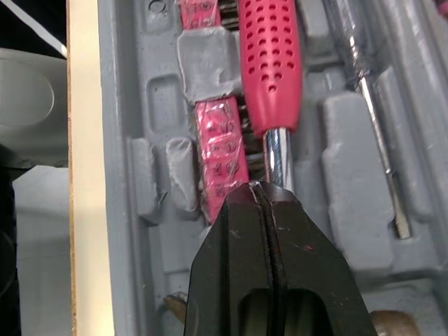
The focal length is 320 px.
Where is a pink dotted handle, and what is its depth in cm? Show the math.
Location: (269, 33)
Edge pixels: (240, 54), (299, 51)
Span in pixels = √((299 − 240)² + (54 − 51)²) = 59 px
Actual span ≈ 2.2 cm
Distance = focal length × actual span ÷ span in pixels = 320 × 2.2 ÷ 59 = 11.9 cm
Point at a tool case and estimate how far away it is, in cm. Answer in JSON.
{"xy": [159, 67], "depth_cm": 13.9}
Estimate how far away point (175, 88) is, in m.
0.13
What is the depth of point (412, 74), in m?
0.11
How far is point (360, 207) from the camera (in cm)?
10.9
